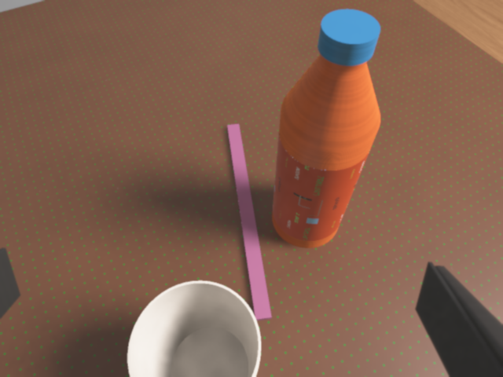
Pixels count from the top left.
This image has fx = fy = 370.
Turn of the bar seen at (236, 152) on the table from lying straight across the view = 82 deg
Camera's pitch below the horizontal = 57 deg
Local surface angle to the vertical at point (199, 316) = 7 deg
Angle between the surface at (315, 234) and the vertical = 0 deg
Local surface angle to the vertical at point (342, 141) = 25 deg
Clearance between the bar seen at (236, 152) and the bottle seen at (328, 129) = 1.7 cm
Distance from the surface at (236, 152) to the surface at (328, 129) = 19.0 cm
